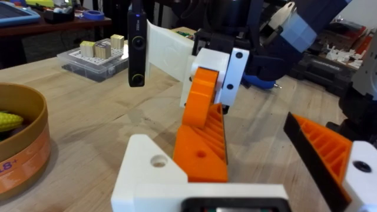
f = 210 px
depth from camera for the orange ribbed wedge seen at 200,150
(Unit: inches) Approx. 4.0 in.
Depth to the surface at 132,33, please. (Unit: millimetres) Approx. 260 mm.
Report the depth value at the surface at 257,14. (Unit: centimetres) Approx. 25.5 cm.
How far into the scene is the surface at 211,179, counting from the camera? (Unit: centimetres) Approx. 8.5 cm.
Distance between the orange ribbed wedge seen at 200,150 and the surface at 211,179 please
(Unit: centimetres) Approx. 1.9 cm.
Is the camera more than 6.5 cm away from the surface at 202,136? Yep.
